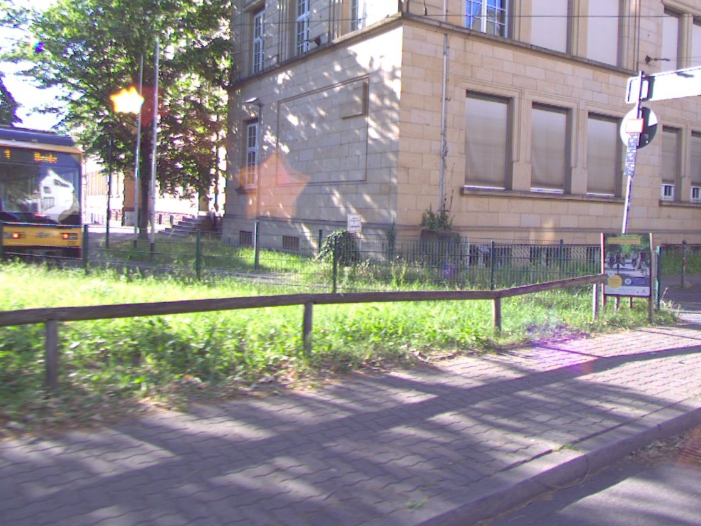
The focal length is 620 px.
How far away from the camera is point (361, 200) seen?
1655 centimetres

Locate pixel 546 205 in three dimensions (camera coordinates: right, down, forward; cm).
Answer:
(572, -161, 1798)

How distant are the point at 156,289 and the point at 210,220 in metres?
21.4

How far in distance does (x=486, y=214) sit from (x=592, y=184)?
16.3 ft

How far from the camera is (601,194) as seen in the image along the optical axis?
63.0ft

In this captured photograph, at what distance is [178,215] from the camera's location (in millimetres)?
37522

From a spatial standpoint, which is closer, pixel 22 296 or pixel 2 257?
pixel 22 296

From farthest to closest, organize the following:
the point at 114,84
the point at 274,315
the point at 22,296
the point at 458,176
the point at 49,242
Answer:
the point at 114,84
the point at 458,176
the point at 49,242
the point at 22,296
the point at 274,315

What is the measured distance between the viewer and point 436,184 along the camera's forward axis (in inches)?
620

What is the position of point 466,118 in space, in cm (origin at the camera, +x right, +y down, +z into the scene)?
(306, -365, 1616)

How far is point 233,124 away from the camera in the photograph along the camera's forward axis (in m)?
24.2

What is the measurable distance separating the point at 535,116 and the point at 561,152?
1.45m

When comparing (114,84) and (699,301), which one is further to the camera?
(114,84)

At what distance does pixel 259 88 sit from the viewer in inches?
869

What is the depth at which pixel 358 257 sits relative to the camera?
577 inches

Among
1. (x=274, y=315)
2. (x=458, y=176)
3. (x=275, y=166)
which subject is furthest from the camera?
(x=275, y=166)

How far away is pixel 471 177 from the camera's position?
55.0ft

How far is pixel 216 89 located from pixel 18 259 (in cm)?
1362

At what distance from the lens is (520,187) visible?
17.3 meters

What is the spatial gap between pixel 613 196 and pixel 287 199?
10413 millimetres

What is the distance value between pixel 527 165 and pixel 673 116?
297 inches

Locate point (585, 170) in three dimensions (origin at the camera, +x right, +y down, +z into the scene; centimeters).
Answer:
(722, -274, 1882)

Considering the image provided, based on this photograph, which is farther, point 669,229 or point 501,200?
point 669,229
